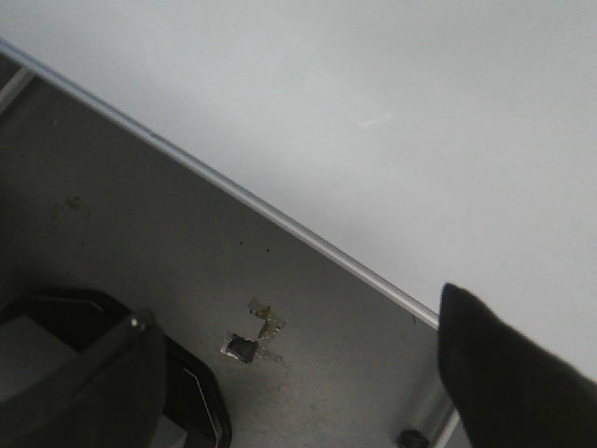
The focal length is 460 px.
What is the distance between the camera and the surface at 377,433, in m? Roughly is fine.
Estimated at 1.03 metres.

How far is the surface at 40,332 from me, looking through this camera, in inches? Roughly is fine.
It's roughly 33 inches from the lens.

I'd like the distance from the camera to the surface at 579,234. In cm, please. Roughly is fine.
31 centimetres or so.

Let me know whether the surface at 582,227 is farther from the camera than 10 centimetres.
yes

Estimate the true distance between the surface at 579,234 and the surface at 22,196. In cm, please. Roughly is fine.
115 centimetres

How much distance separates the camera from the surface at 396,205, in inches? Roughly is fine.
Close to 14 inches.

